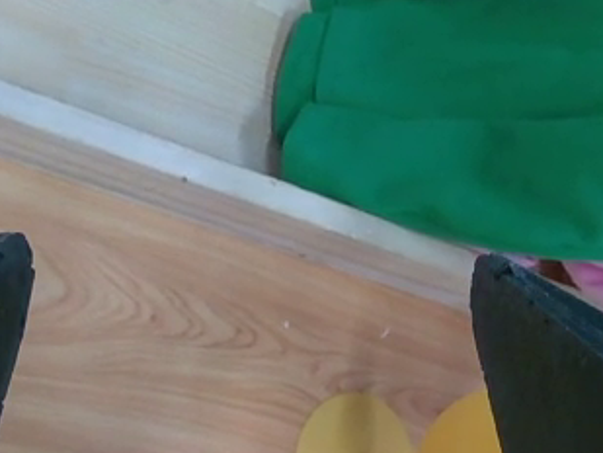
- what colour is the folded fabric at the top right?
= The fabric is green.
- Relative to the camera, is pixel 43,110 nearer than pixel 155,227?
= Yes.
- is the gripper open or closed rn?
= Open, fingers wide apart
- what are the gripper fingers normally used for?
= They're normally used for grasping and holding objects.
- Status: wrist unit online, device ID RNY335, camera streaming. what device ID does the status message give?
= RNY335
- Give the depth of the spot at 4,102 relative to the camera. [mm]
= 302
